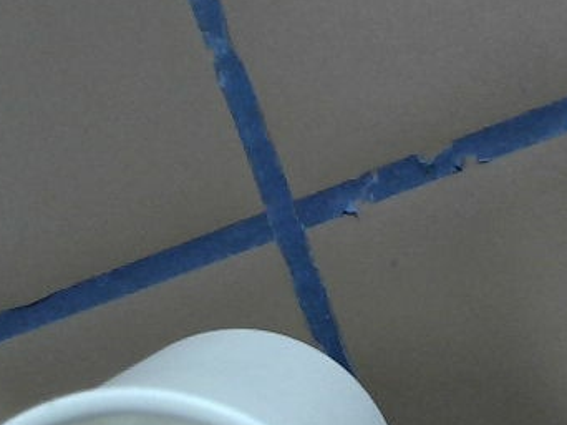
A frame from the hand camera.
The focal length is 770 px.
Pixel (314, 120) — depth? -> Around 24.3cm.
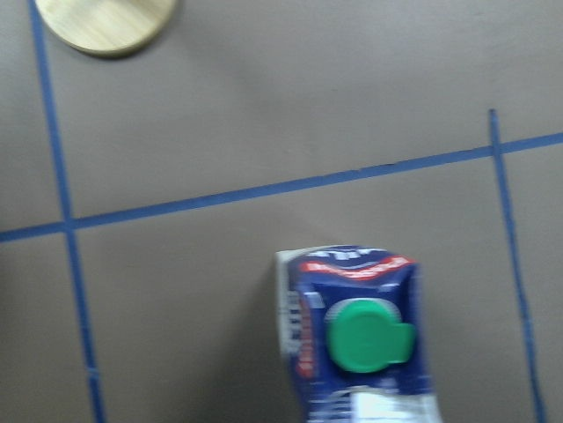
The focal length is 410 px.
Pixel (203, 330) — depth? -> Around 37.2cm.
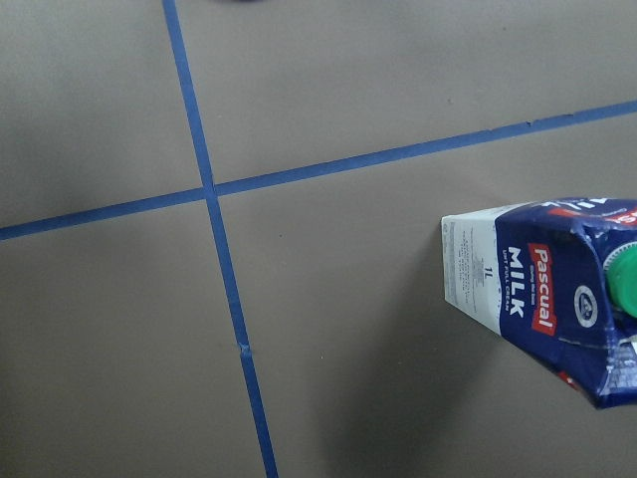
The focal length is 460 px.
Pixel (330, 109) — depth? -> Around 37.2cm.
